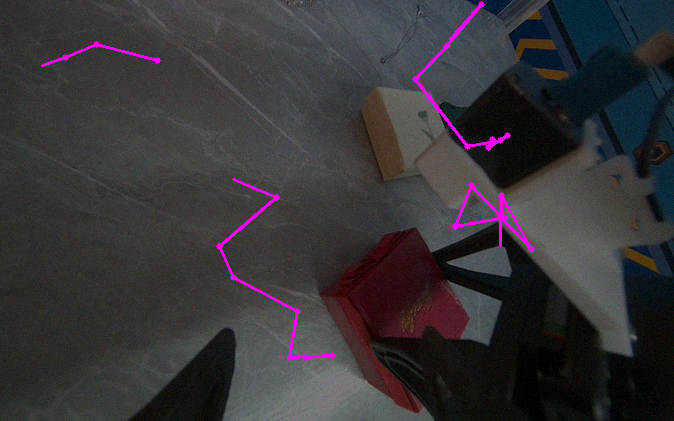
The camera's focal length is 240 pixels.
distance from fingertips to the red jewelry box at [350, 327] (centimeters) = 8
